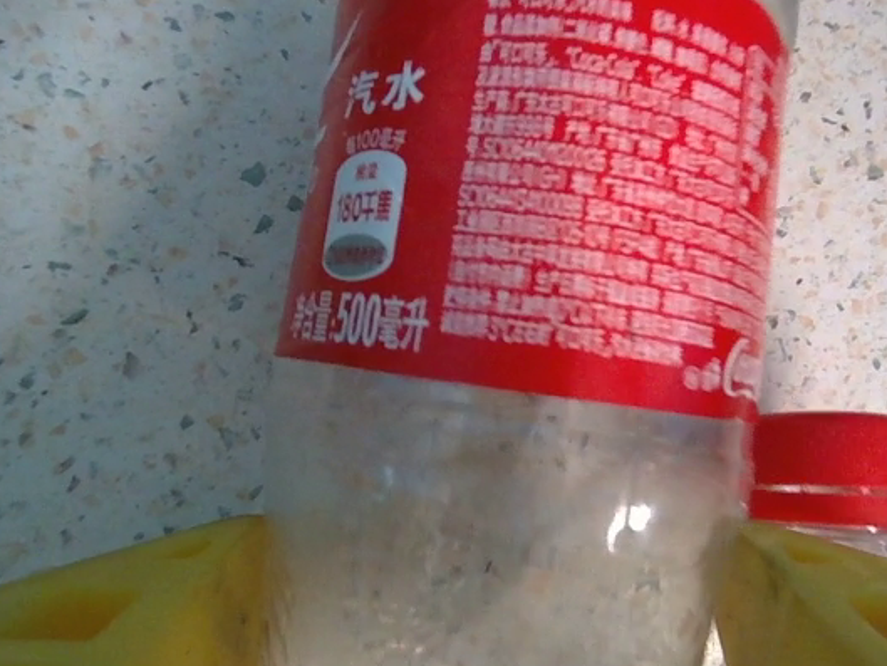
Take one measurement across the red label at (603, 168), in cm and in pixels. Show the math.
Physical size ≈ 5.8 cm
Endpoints: (321, 130), (773, 192)
Size in the image = sqrt((773 - 321)^2 + (192 - 130)^2) = 456 px
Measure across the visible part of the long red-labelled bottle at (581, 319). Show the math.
Physical size ≈ 6.0 cm
Endpoints: (288, 292), (762, 337)
Size in the image = sqrt((762 - 288)^2 + (337 - 292)^2) = 476 px
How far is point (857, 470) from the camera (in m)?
0.105
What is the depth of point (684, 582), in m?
0.075
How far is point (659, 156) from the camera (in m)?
0.073
